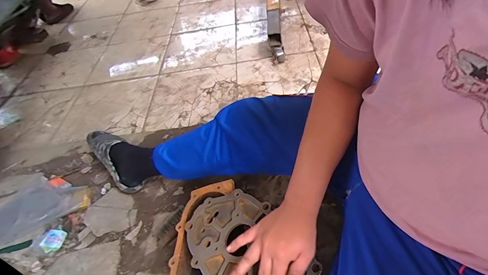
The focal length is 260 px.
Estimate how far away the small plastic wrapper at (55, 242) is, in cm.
79.6
